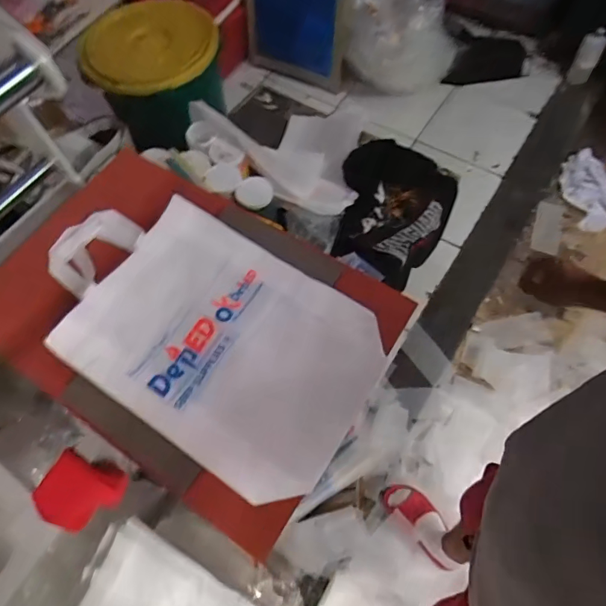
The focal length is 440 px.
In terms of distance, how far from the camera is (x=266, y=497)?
21.15 inches

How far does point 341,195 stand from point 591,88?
1.782m

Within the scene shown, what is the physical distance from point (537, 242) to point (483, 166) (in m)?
0.417

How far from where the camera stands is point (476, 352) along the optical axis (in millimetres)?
1593

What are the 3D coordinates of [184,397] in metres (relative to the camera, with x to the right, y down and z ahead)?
(-0.160, 0.128, 0.588)

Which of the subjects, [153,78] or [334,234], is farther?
[153,78]

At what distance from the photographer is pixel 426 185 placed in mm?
1330

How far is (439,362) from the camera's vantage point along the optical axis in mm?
1524

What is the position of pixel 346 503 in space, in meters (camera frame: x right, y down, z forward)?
(0.089, 0.413, 0.898)

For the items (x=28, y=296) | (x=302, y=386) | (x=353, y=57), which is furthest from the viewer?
(x=353, y=57)

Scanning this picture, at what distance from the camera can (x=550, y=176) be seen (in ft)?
6.744

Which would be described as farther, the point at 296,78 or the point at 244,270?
the point at 296,78

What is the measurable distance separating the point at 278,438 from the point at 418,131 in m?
2.187

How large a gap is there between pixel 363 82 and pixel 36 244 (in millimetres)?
1838

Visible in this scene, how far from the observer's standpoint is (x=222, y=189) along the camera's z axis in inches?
45.64

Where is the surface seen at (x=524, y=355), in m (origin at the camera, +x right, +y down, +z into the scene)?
(0.814, 0.192, 1.602)

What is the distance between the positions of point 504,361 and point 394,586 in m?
0.835

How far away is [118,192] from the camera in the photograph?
0.799m

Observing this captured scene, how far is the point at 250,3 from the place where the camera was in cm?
171.3

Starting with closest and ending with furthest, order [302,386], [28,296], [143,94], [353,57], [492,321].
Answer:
[302,386] < [28,296] < [143,94] < [492,321] < [353,57]

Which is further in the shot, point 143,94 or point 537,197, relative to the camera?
point 537,197

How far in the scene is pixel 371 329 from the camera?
59.8 cm

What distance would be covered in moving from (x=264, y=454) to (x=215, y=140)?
0.881m
